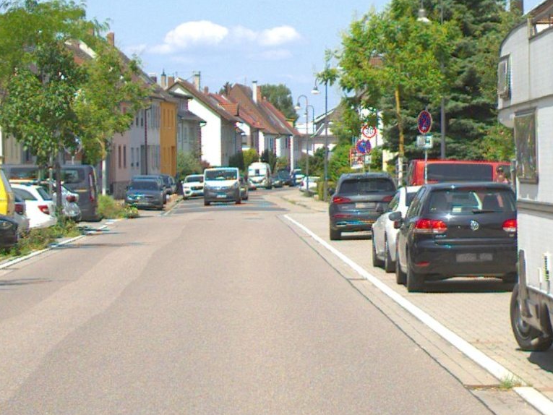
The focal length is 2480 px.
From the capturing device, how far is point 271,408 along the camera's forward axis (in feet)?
53.9

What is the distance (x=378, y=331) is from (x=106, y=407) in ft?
27.4

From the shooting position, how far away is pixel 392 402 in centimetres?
1699

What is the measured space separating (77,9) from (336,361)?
3560 cm

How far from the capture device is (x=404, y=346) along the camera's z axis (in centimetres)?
2233

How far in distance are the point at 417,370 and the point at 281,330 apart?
524cm

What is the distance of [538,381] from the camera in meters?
18.0

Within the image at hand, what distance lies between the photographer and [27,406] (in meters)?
16.6

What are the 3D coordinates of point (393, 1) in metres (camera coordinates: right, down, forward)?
(3.10, -5.41, 65.68)

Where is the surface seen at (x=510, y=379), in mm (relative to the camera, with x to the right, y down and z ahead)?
(1790, 1305, 18923)

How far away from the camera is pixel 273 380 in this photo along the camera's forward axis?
60.8 feet

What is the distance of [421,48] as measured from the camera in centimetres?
6474

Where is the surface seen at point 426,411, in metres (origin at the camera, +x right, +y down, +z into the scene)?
(0.99, 1.33, 16.23)

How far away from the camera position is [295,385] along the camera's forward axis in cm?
1832

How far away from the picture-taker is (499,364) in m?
20.3
